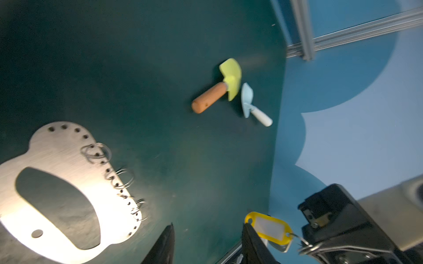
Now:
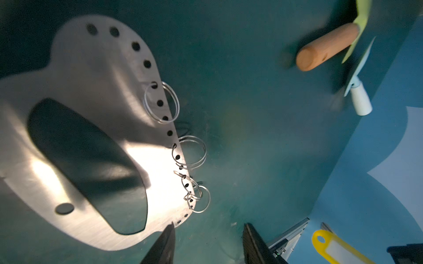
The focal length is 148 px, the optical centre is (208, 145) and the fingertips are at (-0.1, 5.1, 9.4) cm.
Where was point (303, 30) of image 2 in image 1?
[194, 89]
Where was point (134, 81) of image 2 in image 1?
[79, 147]
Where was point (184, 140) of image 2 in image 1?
[120, 173]
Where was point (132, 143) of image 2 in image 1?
[81, 182]
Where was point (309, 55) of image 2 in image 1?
[197, 105]
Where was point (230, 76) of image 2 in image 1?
[146, 128]
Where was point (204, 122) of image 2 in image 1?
[133, 159]
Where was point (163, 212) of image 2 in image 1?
[115, 228]
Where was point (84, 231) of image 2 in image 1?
[53, 250]
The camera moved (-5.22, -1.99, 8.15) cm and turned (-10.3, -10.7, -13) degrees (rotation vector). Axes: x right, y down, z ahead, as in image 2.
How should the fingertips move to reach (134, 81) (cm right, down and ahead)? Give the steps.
Same point in image 1: (79, 147)
Lens distortion: small, but non-square pixels can throw off triangulation
Depth by eye ≈ 8.0 cm
Right of the camera ≈ -4.0 cm
Down from the camera ≈ -3.3 cm
From the fingertips = (right, down, depth) - fingertips = (-4.0, -3.3, 8.0) - (-0.1, 5.1, 9.4) = (-3.9, -8.4, -1.4) cm
Between the fingers? no
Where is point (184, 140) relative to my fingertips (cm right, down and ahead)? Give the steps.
Same point in image 1: (120, 173)
Lens distortion: small
With the camera's turn undone = (120, 173) rotated by (10.3, 10.7, 13) degrees = (154, 129)
Shift in x = 154 - 184 = -30 px
Pixels from centre = 154 - 208 = -54 px
Depth = (focal length · move right - pixels from centre · move ahead) / shift = (148 · (-5.22) - (-54) · 8.15) / (-30) = (-772.56 - (-440.1)) / (-30) = -332.46 / (-30) = 11.1 cm
Right of the camera = (x - centre x) · depth / focal length = (184 - 208) · 11.1 / 148 = -1.8 cm
Down from the camera = (y - centre y) · depth / focal length = (140 - 145) · 11.1 / 148 = -0.4 cm
From the fingertips = (right, down, depth) - fingertips = (-1.8, -0.4, 11.1) - (-0.1, 5.1, 9.4) = (-1.7, -5.5, 1.7) cm
Between the fingers? no
